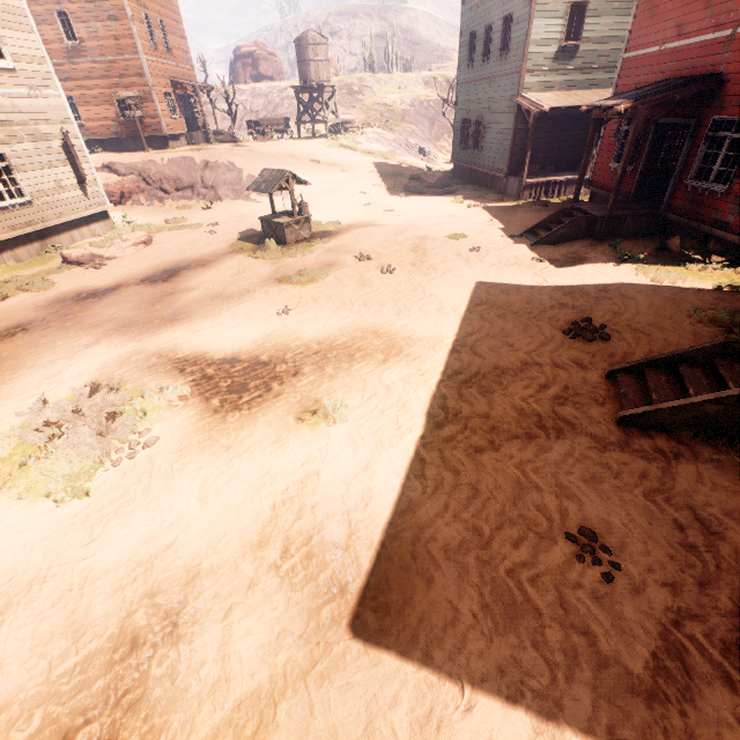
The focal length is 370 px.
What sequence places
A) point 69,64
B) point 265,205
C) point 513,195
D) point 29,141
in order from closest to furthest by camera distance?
point 29,141
point 513,195
point 265,205
point 69,64

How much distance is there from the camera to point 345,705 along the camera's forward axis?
290cm

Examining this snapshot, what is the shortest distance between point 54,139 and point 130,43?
1439cm

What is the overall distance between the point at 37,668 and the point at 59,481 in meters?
2.38

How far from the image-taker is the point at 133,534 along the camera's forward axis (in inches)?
166

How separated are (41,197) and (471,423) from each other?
17521mm

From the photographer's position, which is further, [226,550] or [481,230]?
[481,230]

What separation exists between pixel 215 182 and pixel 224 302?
50.5 feet

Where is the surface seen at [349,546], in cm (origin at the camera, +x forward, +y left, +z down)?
(394, 22, 188)

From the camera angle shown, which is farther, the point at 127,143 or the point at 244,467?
the point at 127,143

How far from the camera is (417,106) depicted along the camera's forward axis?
40469 mm

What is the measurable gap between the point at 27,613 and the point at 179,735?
6.83ft

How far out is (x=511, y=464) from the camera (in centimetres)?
471

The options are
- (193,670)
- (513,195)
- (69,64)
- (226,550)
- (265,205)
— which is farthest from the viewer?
(69,64)

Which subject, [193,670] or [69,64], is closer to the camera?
[193,670]

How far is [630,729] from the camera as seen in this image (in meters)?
2.69

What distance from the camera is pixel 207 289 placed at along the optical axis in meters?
10.4

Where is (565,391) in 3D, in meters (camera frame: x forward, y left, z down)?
(5.89, -3.12, 0.34)

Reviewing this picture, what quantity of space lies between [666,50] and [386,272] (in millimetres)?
10472

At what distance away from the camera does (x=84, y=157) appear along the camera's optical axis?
15.3 m

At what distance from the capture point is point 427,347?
7.15 m

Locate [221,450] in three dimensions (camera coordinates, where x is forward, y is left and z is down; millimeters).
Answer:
(5199, 2088, 1129)

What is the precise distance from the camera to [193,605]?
140 inches
